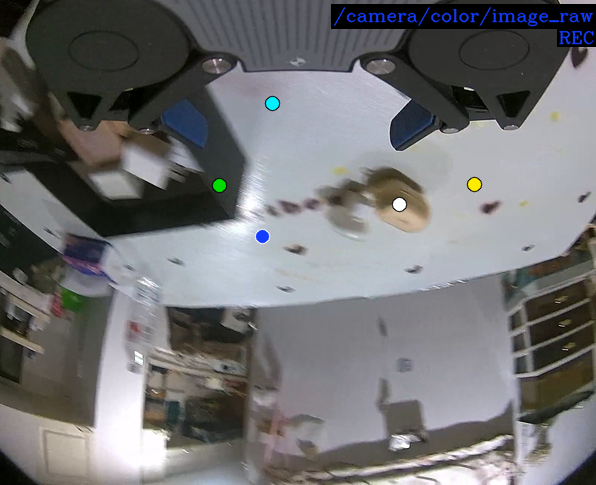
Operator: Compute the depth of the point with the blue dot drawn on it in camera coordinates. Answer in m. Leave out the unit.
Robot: 0.385
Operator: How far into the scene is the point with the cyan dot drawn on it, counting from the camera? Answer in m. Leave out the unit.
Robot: 0.215
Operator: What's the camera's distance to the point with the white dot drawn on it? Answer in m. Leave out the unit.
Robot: 0.260
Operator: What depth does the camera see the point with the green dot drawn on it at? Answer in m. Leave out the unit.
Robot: 0.202
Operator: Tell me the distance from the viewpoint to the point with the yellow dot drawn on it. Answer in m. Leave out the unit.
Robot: 0.279
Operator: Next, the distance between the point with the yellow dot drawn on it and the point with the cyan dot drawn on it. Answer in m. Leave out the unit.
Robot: 0.242
